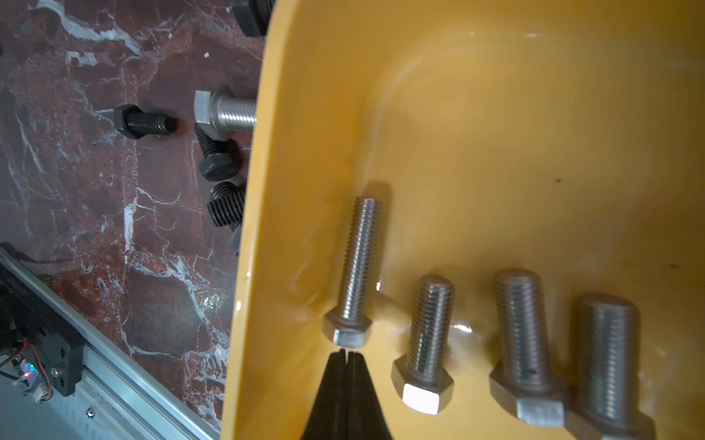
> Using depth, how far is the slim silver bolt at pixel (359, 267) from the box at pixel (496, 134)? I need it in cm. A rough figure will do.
8
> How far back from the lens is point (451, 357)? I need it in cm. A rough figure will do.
12
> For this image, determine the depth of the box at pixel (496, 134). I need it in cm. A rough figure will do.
10
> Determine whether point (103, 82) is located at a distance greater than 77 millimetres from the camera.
Yes
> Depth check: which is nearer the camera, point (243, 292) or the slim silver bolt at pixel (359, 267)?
point (243, 292)
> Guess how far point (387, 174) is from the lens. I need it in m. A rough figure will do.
0.12
